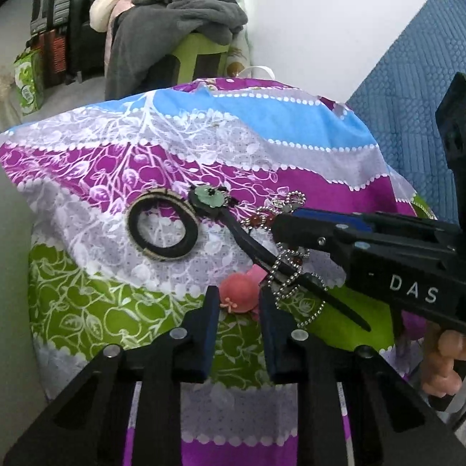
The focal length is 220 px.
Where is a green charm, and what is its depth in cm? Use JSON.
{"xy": [213, 197], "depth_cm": 15.1}
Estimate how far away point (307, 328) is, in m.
0.14
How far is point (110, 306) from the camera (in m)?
0.10
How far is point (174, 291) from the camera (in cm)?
11.9
